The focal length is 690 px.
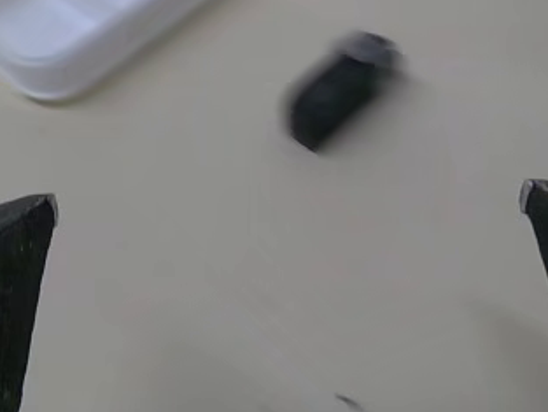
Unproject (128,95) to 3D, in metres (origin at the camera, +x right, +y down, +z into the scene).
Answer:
(-0.045, -0.034, 0.211)

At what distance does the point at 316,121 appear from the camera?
19.5 cm

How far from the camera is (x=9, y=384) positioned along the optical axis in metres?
0.082

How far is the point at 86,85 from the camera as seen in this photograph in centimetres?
21.5

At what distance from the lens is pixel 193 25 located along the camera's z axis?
22.5 cm

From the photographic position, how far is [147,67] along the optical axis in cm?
21.6

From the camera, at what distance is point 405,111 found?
202 mm

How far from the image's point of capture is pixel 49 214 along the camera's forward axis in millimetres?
100

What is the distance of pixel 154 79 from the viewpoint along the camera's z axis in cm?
21.4

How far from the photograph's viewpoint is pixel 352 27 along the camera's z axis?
222 millimetres
